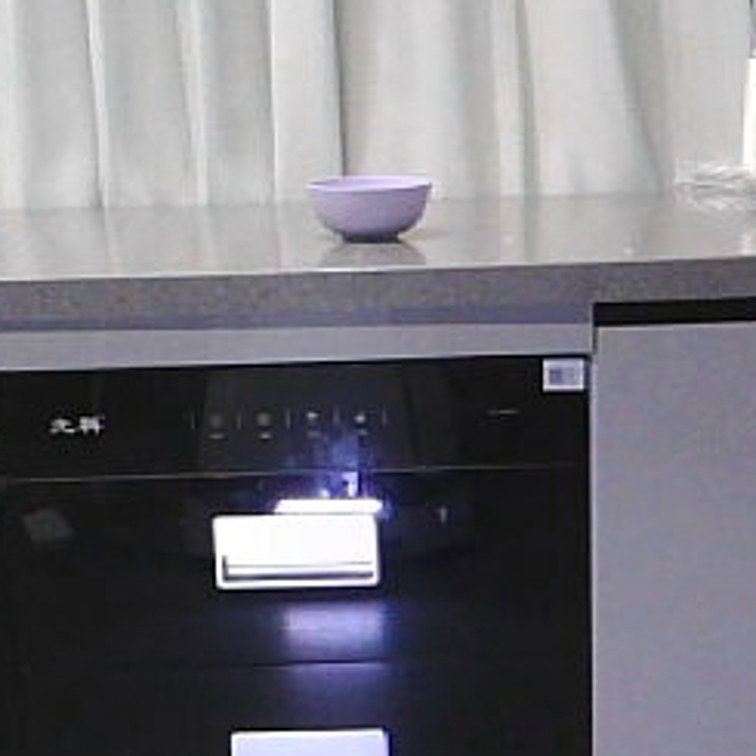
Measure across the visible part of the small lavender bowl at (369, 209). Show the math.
True size: about 11.1 cm
Opposite edges: (316, 209), (424, 209)
Size in pixels = 424 - 316 = 108 px
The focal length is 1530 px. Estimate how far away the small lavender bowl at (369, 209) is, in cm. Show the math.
Distance from the camera = focal length * true size / size in pixels = 1530 * 11.1 / 108 = 157.2 cm
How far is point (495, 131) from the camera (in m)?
2.000
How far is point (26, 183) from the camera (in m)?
2.020
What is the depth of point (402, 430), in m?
1.477
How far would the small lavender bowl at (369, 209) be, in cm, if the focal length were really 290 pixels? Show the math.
Distance from the camera = focal length * true size / size in pixels = 290 * 11.1 / 108 = 29.8 cm
